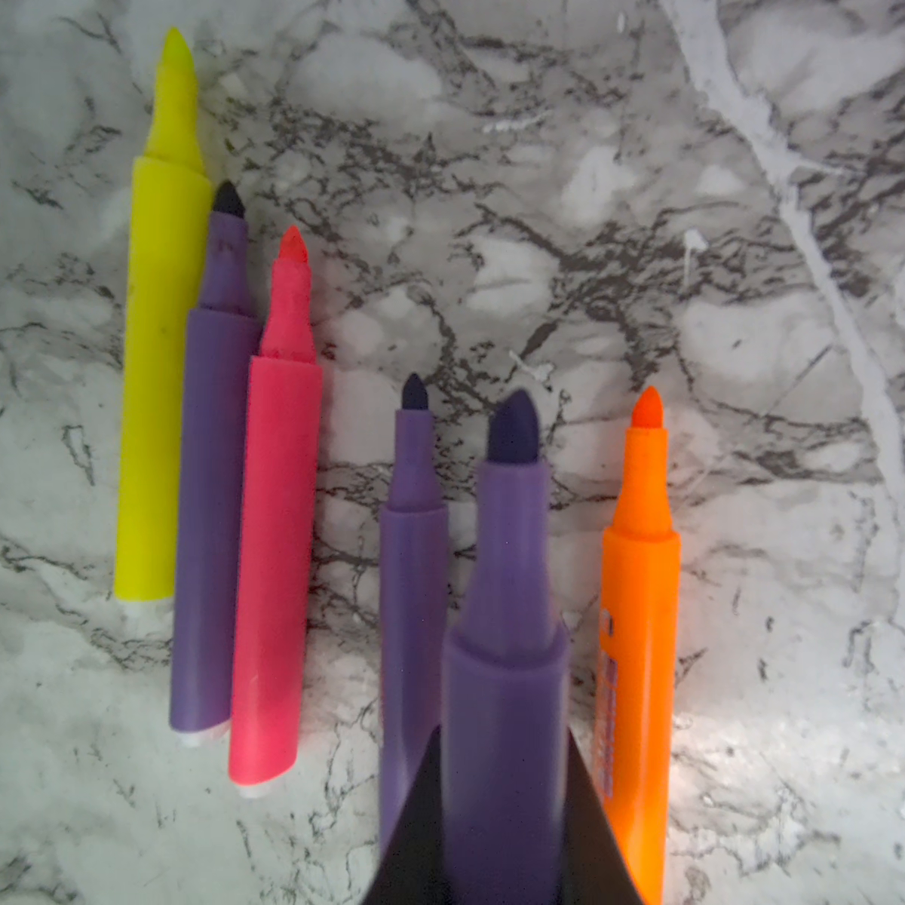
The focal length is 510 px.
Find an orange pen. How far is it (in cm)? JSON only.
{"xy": [640, 538], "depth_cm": 9.5}
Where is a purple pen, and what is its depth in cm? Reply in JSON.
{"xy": [504, 815], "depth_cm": 5.7}
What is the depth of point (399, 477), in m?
0.107
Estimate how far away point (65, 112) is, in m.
0.126
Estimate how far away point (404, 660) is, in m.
0.109
